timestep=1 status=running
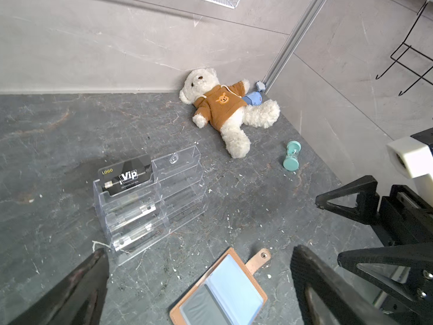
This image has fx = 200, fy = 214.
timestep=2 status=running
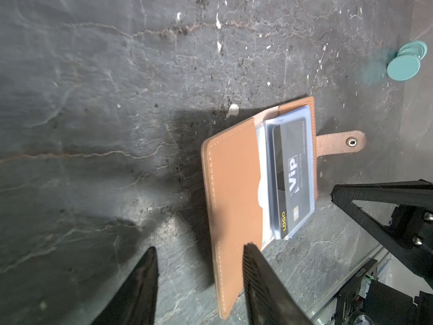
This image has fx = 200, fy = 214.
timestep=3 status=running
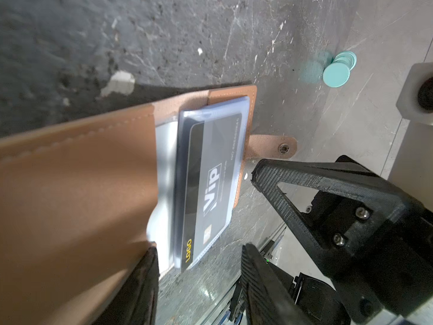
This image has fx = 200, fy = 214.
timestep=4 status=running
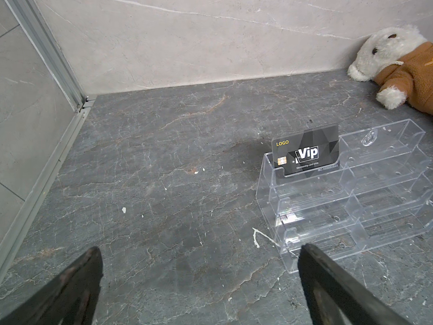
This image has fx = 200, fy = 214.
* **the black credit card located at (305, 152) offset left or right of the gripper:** 13 centimetres to the right
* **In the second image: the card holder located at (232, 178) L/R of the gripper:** right
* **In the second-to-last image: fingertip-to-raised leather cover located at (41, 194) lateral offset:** 4 centimetres to the left
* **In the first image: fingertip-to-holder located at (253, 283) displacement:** 10 centimetres to the right, 30 centimetres down, 17 centimetres forward
